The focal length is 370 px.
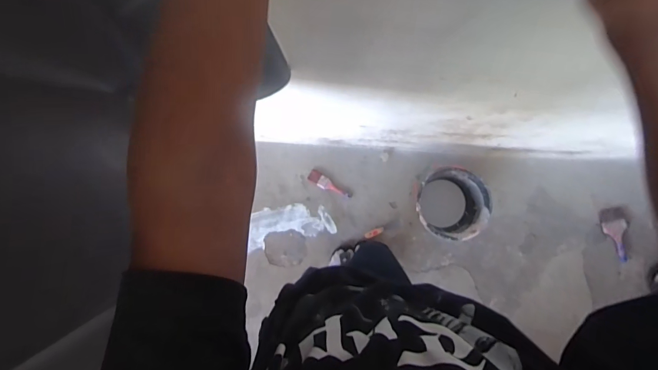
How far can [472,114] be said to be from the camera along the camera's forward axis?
107.8 centimetres

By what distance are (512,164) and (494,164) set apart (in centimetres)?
7.3

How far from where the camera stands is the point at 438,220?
81.37 inches

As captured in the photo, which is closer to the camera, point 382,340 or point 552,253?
point 382,340

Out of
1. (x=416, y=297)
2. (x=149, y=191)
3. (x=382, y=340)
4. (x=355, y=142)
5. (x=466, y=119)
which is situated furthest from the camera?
(x=355, y=142)

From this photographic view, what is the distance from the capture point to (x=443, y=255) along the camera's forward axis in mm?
1654

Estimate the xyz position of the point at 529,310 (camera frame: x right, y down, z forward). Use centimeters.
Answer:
(83.5, 52.2, 155.7)

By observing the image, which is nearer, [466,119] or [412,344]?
[412,344]

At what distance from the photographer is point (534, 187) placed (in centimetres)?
167.2

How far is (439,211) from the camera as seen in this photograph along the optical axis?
205.9 cm

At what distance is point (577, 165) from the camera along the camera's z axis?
5.125ft

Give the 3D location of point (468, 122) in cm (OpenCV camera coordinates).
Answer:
(42.8, -19.2, 114.8)

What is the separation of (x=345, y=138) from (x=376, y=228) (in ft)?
1.381

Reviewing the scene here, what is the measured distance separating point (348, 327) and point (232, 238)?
20.5cm

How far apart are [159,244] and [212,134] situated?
7.3 centimetres

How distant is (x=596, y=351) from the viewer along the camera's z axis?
32.7 cm

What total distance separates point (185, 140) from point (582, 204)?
5.961 feet

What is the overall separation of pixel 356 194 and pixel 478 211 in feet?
1.655

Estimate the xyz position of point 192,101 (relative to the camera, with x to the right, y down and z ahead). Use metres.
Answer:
(-0.080, -0.049, 0.220)

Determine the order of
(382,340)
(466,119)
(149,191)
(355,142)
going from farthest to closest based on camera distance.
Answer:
(355,142) → (466,119) → (382,340) → (149,191)

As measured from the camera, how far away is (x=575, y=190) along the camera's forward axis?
158.8 cm

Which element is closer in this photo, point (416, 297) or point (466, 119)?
point (416, 297)

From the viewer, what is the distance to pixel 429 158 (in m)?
1.597
